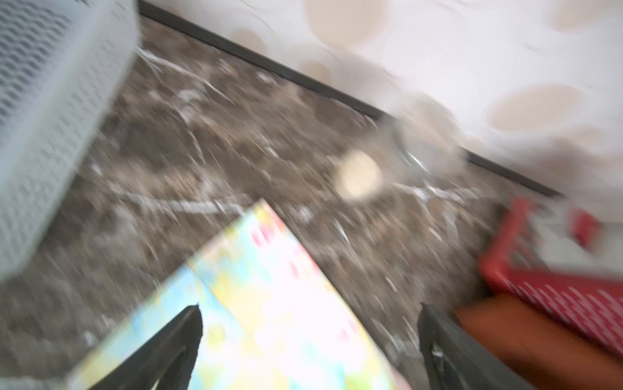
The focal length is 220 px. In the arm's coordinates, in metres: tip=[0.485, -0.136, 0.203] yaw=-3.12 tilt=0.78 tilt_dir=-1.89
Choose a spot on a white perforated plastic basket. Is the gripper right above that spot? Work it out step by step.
White perforated plastic basket: pixel (53, 88)
Going straight down, the gripper lands at: (260, 276)
Offset right in the image: about -0.169 m
Offset up in the image: about 0.136 m
Image right, in the arm's axes = (cos(yaw), sin(yaw)) = (cos(-3.12), sin(-3.12)) = (-1.000, -0.022)
Image up, in the arm's axes = (-sin(yaw), cos(yaw)) = (0.022, -1.000)
Move = offset right * image right + offset up * image up = -0.169 * (-1.000, -0.022) + 0.136 * (0.022, -1.000) = (0.172, -0.132) m
Goal = tip + move = (0.485, -0.136) + (0.172, -0.132) = (0.657, -0.268) m
Distance to move = sqrt(0.172^2 + (-0.132)^2) = 0.217 m
Lined up (within 0.02 m)? 0.217 >= 0.02, so no
